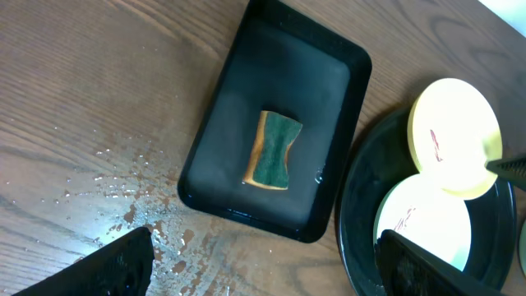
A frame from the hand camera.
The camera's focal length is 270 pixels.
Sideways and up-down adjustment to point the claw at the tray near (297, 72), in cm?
Adjust 4 cm right and 0 cm up.
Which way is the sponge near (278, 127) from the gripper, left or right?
I'm going with right.
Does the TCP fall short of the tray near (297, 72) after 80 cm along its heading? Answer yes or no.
no
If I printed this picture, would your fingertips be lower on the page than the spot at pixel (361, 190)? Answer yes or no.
Yes.
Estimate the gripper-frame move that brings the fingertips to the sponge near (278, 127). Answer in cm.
Go 2 cm right, 5 cm down and 23 cm forward.
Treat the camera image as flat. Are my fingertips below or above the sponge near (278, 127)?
In the camera image, the fingertips are below the sponge near (278, 127).
